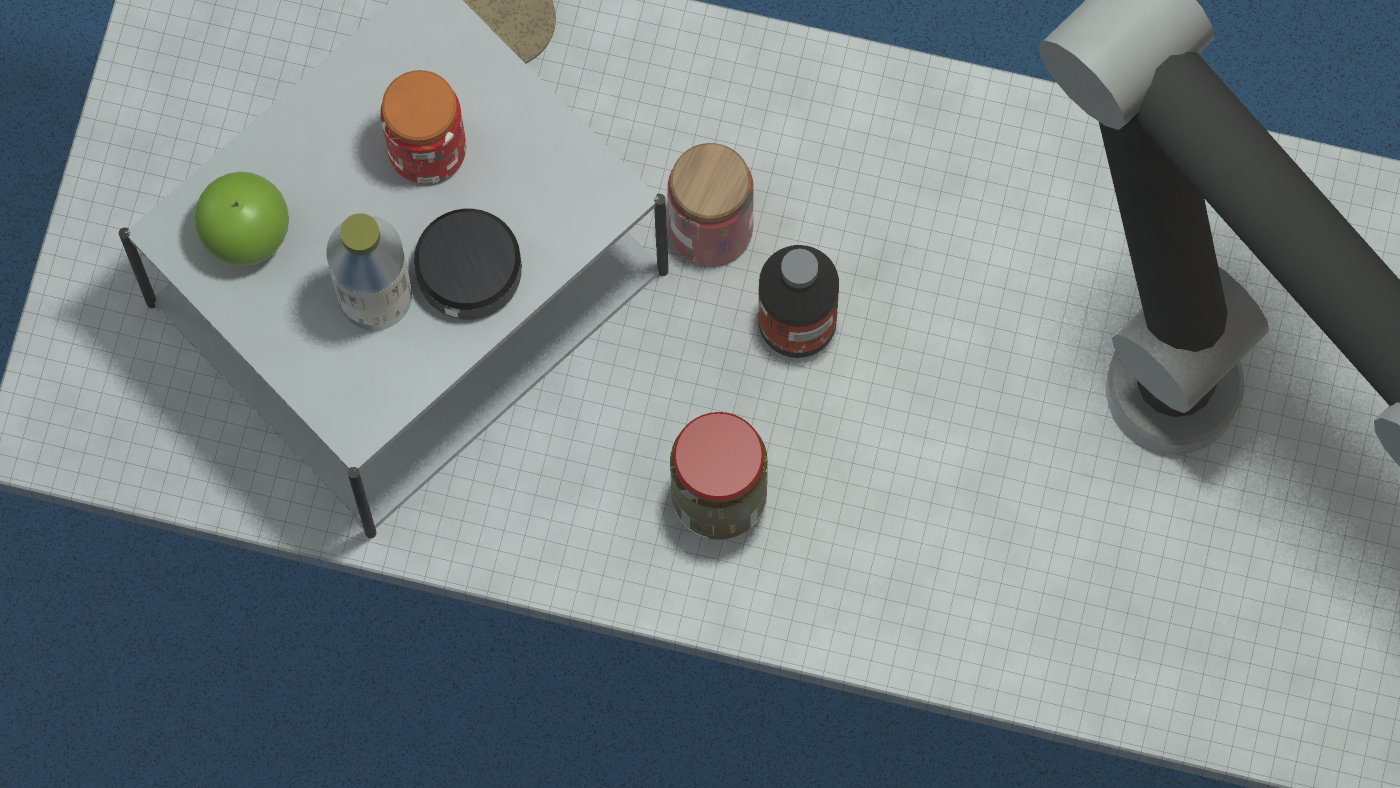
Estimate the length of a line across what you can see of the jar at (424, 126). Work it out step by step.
Real size ~ 6.3 cm
Edge pixels: (384, 135), (462, 119)
Size in the image = sqrt((462 - 384)**2 + (135 - 119)**2) = 80 px
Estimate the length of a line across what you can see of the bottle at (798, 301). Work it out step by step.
Real size ~ 6.5 cm
Edge pixels: (758, 301), (837, 301)
Size in the image = 837 - 758 = 79 px
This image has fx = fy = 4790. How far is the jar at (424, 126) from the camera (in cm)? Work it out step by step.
Distance from the camera = focal length * real size / size in the image = 4790 * 6.3 / 80 = 377.2 cm
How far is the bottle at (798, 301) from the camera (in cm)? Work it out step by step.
Distance from the camera = focal length * real size / size in the image = 4790 * 6.5 / 79 = 394.1 cm
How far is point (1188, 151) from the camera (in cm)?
344.3
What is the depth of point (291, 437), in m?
4.007
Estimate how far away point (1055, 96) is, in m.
4.098
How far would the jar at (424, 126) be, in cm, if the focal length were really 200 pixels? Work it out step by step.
Distance from the camera = focal length * real size / size in the image = 200 * 6.3 / 80 = 15.8 cm
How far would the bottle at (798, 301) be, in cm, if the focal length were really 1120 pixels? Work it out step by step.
Distance from the camera = focal length * real size / size in the image = 1120 * 6.5 / 79 = 92.2 cm
